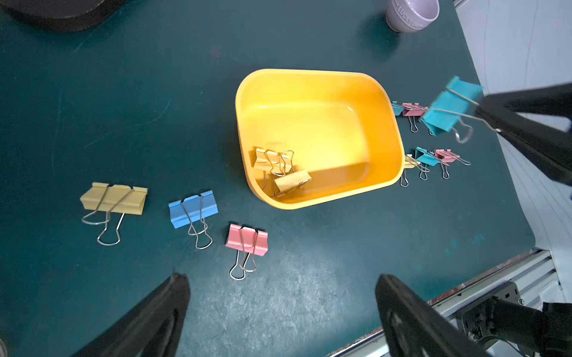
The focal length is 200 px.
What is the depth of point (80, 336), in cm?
19.1
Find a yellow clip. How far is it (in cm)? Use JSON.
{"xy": [130, 206], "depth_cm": 21.1}
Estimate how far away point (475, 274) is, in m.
0.40
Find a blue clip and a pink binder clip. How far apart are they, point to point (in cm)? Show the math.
Blue clip: at (189, 205), depth ≈ 23.7 cm
Pink binder clip: at (247, 239), depth ≈ 25.0 cm
Gap across the image ≈ 7.9 cm
Depth gap = 25.0 - 23.7 = 1.3 cm
Total distance = √(gap across the image² + depth gap²) = √(7.9² + 1.3²) = 8.0 cm
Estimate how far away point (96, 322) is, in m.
0.20
